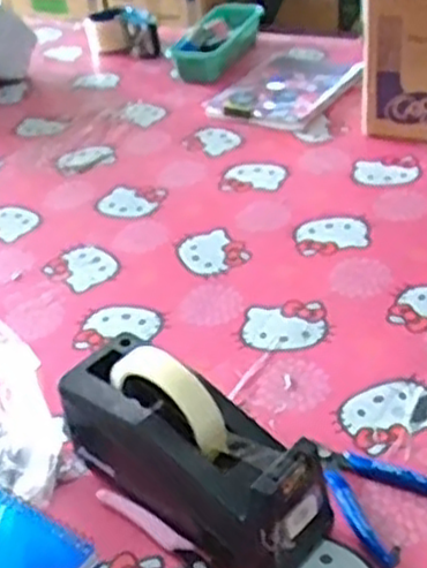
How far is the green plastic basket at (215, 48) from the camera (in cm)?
132.9
